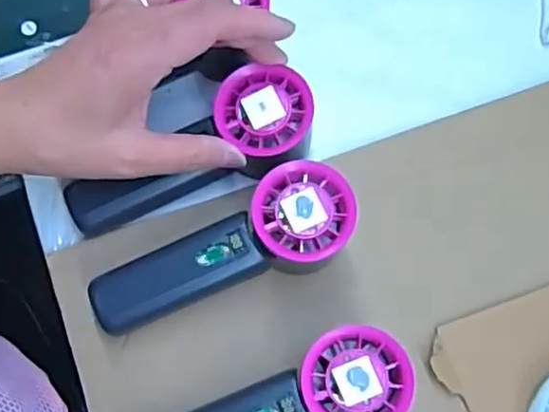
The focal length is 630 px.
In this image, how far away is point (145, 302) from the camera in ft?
1.157

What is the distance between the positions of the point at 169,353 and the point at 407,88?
233 millimetres

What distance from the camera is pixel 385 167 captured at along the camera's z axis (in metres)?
0.420

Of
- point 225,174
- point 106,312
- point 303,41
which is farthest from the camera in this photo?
point 303,41

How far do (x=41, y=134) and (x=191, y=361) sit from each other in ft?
0.519

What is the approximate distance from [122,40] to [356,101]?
0.172m

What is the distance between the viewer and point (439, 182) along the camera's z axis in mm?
419

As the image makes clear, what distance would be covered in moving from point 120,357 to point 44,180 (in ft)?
0.399

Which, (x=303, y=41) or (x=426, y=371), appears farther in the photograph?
(x=303, y=41)

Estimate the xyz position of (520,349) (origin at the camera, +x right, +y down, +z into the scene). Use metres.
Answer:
(0.145, 0.086, 0.384)

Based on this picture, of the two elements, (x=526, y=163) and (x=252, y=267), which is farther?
(x=526, y=163)

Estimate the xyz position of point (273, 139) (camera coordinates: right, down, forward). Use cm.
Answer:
(-0.1, -3.8, 36.9)

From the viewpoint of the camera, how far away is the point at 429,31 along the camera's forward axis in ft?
1.484

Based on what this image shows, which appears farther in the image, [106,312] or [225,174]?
[225,174]

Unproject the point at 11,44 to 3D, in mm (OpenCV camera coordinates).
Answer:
(-181, -110, 432)

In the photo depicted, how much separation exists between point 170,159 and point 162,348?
0.384 feet

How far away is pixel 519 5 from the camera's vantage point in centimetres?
45.9

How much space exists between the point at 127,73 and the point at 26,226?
0.870ft

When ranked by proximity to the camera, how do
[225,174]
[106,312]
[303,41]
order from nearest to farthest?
[106,312], [225,174], [303,41]

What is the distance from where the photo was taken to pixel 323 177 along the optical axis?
360 millimetres

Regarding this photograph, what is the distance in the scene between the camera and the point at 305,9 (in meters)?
0.449

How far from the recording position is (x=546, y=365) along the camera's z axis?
38.3 centimetres

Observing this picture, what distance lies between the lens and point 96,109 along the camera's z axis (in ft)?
1.024
